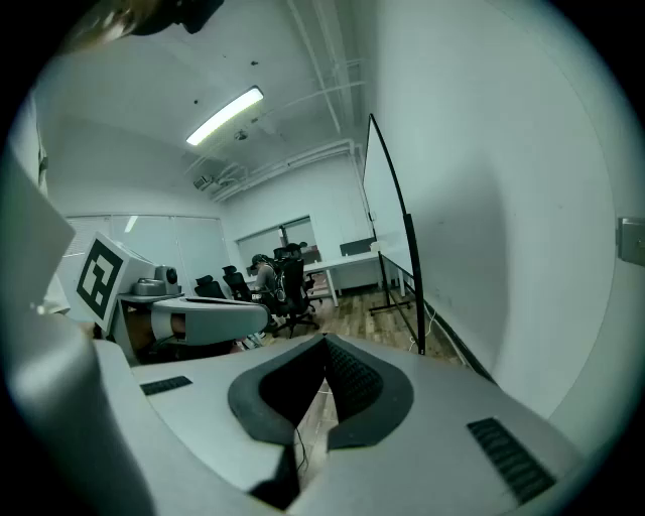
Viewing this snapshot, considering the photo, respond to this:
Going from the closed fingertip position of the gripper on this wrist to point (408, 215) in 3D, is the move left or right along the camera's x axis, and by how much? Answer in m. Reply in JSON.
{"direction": "right", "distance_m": 0.393}

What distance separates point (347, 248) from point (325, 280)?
0.973 m

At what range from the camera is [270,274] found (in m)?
1.888

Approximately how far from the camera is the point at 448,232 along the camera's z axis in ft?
3.204

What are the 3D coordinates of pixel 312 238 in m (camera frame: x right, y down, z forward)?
(-0.240, -0.410, 3.274)

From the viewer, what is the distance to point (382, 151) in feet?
2.202

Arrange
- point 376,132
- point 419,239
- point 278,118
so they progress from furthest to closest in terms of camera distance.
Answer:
point 278,118
point 419,239
point 376,132

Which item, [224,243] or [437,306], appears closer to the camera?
[437,306]

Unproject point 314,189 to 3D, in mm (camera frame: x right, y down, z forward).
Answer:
(-192, -1427, 3065)

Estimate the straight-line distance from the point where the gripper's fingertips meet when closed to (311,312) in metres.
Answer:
2.646

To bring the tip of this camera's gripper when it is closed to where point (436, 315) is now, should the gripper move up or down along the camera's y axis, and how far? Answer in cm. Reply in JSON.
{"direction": "down", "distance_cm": 59.8}

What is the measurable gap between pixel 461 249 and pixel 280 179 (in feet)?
11.513

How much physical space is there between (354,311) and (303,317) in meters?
0.856

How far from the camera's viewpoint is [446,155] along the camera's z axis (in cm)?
71.7

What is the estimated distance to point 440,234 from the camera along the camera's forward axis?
111.4cm

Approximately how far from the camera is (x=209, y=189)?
3139 millimetres

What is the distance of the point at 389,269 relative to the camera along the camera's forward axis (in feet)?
9.169

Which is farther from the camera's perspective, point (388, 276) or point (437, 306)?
point (388, 276)

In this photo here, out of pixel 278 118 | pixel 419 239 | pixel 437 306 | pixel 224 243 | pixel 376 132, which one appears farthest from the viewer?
pixel 224 243

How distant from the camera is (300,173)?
308.6cm

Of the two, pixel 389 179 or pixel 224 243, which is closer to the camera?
pixel 389 179

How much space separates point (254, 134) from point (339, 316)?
12.785ft

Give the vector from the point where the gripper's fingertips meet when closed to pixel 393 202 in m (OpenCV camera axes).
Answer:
(0.390, -0.357, 0.663)

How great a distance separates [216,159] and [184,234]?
1.937m

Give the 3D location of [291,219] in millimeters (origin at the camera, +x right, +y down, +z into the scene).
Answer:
(-714, -843, 3274)

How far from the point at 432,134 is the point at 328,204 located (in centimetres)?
239.1

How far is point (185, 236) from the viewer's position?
2521 millimetres
